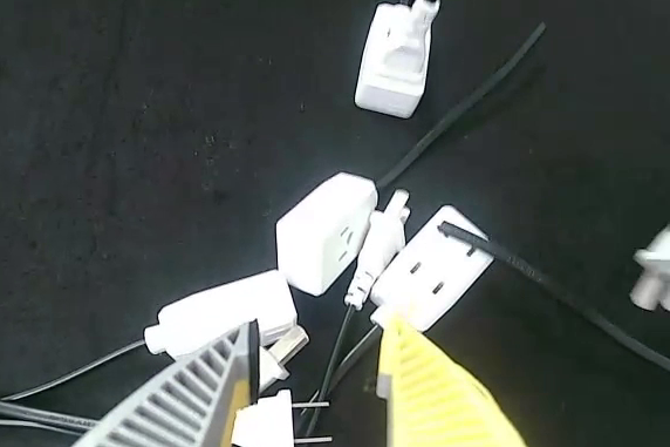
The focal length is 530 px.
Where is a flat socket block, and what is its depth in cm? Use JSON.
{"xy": [432, 268], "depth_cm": 21.6}
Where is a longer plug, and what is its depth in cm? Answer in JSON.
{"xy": [223, 316], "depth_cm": 19.3}
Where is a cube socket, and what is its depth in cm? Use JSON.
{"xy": [325, 229], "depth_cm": 20.0}
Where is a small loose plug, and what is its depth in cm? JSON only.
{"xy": [262, 428], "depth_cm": 19.1}
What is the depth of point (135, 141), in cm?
24.5
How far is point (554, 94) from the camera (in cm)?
27.6
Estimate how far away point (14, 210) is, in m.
0.229
